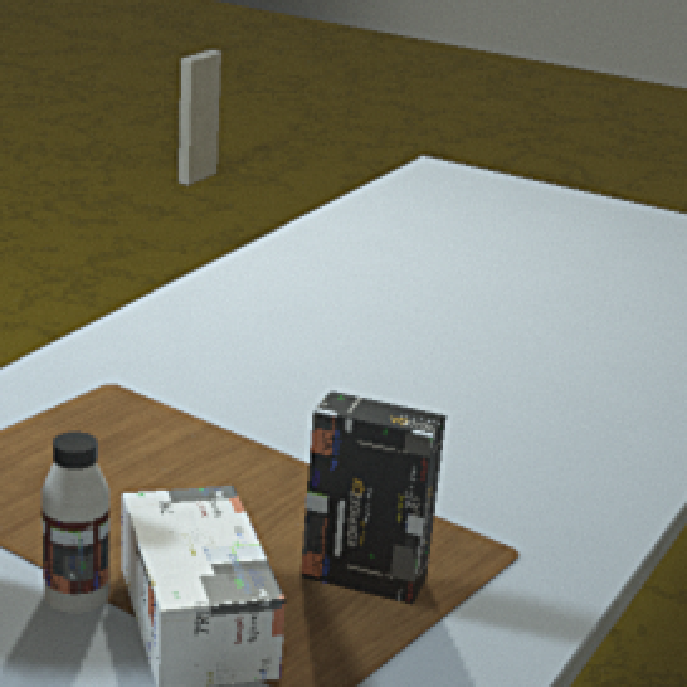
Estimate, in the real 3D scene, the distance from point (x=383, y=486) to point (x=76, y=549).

21.7 centimetres

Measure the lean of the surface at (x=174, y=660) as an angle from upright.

0 degrees

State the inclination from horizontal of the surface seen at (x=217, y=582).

0 degrees

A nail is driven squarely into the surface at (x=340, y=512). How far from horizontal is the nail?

0 degrees

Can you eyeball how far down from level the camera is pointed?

23 degrees

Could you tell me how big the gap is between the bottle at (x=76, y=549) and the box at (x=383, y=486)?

14.1 centimetres

